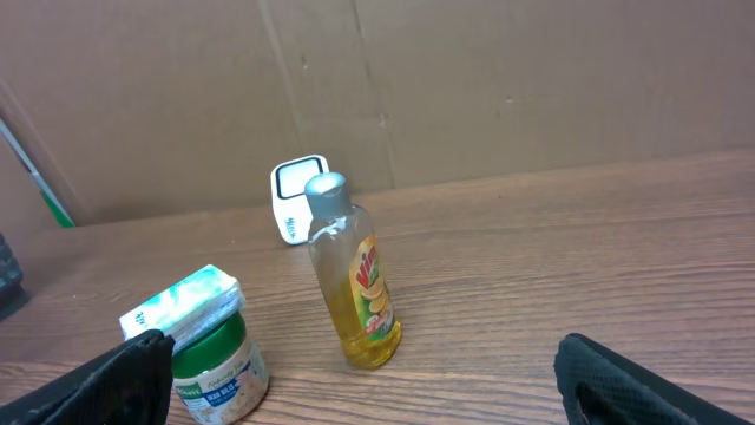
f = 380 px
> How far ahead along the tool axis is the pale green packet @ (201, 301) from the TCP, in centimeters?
14.7
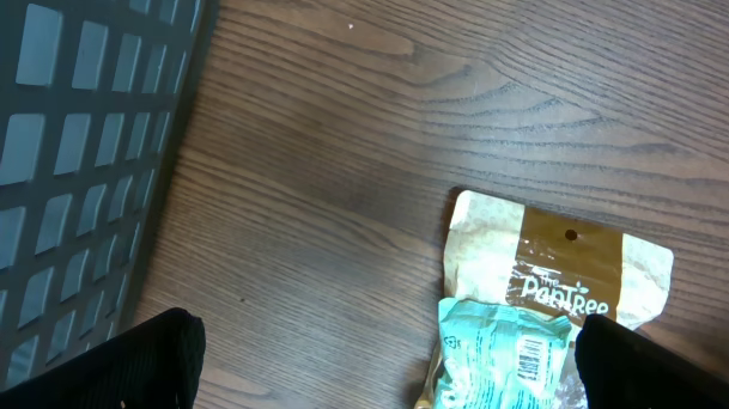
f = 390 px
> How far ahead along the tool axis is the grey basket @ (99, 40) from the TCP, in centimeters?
8.9
